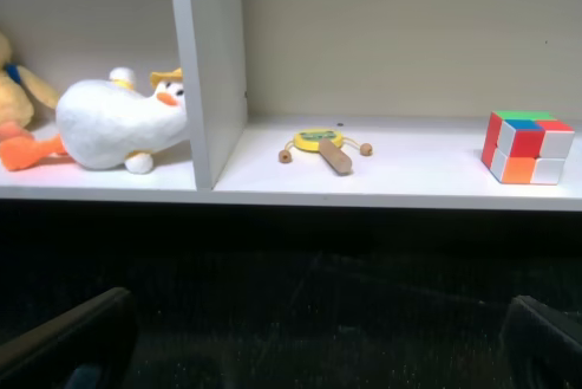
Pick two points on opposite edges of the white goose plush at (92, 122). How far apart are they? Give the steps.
Real size ≈ 7.4 cm
Edge pixels: (92, 80), (92, 168)
Apparent size = 168 − 80 = 88 px
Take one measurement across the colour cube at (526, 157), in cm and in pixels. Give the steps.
Real size ≈ 6.3 cm
Edge pixels: (525, 183), (530, 113)
Apparent size = √((530 − 525)² + (183 − 113)²) = 70 px
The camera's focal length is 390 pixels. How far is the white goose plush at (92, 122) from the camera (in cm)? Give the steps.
Distance = focal length × real size ÷ apparent size = 390 × 7.4 ÷ 88 = 32.8 cm
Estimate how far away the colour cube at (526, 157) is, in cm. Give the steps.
Distance = focal length × real size ÷ apparent size = 390 × 6.3 ÷ 70 = 35.1 cm
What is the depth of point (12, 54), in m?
0.427
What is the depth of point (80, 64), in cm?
44.0
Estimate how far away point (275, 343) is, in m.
0.293
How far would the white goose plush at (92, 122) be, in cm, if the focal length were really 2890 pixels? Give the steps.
Distance = focal length × real size ÷ apparent size = 2890 × 7.4 ÷ 88 = 243.0 cm
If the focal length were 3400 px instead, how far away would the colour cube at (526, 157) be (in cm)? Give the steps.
Distance = focal length × real size ÷ apparent size = 3400 × 6.3 ÷ 70 = 306.0 cm
